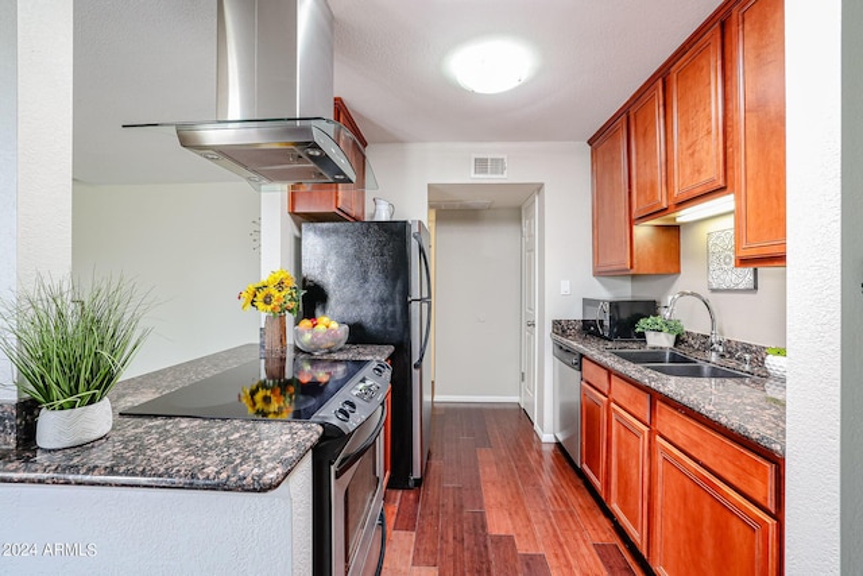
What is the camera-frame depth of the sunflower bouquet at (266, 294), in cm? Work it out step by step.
Opposite edges: (238, 293), (303, 293)
Actual size across the view ≈ 31.9 cm
Apparent size = 303 − 238 = 65 px
Focal length ≈ 400 px
Depth = focal length × actual size / apparent size = 400 × 31.9 / 65 = 196.3 cm
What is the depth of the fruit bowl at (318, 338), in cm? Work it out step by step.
Opposite edges: (294, 341), (348, 338)
Actual size across the view ≈ 26.6 cm
Apparent size = √((348 − 294)² + (341 − 338)²) = 54 px
Depth = focal length × actual size / apparent size = 400 × 26.6 / 54 = 197.0 cm
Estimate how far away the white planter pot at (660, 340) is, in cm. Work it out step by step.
Opposite edges: (644, 338), (676, 340)
Actual size across the view ≈ 18.5 cm
Apparent size = √((676 − 644)² + (340 − 338)²) = 32 px
Depth = focal length × actual size / apparent size = 400 × 18.5 / 32 = 231.2 cm
